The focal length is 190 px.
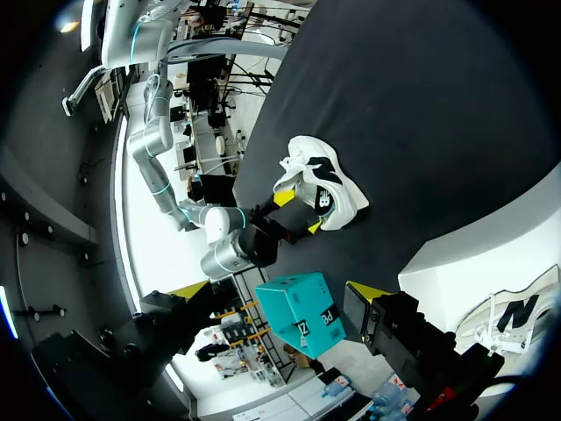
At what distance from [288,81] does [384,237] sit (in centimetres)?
54.1

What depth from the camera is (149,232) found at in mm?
2851

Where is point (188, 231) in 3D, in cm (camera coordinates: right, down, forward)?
(-167.4, 30.0, 315.1)

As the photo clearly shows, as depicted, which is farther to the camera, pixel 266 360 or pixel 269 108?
pixel 266 360

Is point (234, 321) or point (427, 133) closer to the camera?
point (427, 133)

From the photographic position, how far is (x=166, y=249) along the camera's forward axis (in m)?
2.901

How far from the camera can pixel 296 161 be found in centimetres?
44.4

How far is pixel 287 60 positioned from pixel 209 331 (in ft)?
11.859

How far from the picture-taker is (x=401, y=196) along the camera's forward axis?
1.010 ft

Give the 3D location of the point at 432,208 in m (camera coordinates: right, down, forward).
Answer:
(0.280, -0.012, 0.252)

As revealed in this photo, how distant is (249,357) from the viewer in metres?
2.698

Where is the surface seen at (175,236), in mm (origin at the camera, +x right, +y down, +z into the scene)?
(-1917, 397, 3048)

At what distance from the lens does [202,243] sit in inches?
126.52

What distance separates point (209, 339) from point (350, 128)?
3.578 m

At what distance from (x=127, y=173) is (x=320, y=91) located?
4.248 m

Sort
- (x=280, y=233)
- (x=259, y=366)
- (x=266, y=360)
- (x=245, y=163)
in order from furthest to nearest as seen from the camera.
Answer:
(x=259, y=366) > (x=266, y=360) > (x=245, y=163) > (x=280, y=233)

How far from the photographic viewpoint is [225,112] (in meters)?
3.275

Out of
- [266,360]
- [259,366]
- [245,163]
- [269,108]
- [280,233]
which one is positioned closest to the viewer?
[280,233]

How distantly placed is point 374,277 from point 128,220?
3920 millimetres

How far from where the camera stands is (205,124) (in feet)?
12.517

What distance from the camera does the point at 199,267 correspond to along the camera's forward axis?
9.994ft

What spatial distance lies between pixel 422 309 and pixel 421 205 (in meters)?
0.191

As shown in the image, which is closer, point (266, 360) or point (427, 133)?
point (427, 133)
